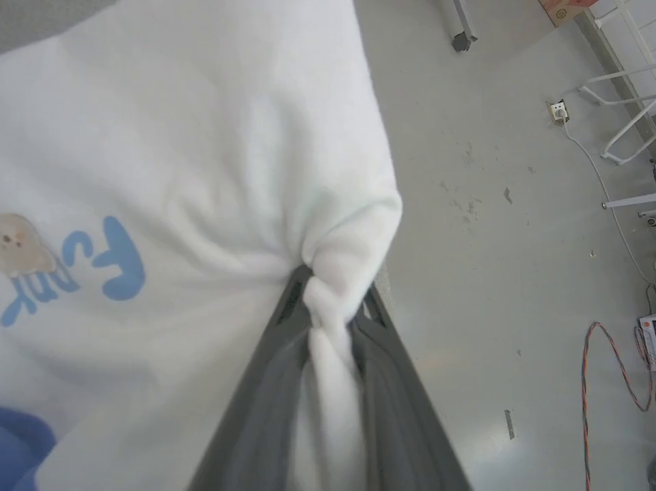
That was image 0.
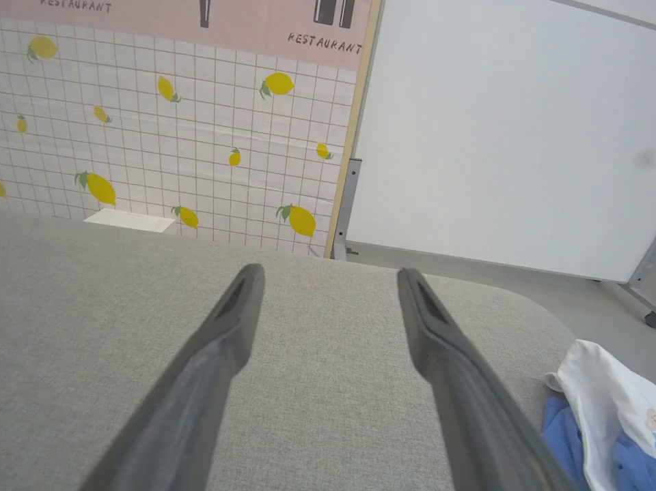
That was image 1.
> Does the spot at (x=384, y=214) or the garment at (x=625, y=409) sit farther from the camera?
The spot at (x=384, y=214).
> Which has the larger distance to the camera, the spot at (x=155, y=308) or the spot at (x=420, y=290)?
The spot at (x=155, y=308).
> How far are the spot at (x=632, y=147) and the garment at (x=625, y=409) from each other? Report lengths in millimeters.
1134 mm.
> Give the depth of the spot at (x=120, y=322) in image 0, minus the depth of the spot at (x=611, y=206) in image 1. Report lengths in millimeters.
-981 mm.
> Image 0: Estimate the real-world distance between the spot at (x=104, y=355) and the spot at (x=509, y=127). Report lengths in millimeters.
1475 mm.
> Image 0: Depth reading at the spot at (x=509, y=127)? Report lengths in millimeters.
1283 mm.
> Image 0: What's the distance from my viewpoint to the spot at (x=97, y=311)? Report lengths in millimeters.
131 mm.
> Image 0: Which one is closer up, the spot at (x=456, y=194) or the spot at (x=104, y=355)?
The spot at (x=104, y=355).
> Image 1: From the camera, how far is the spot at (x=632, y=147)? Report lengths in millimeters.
1023 mm.
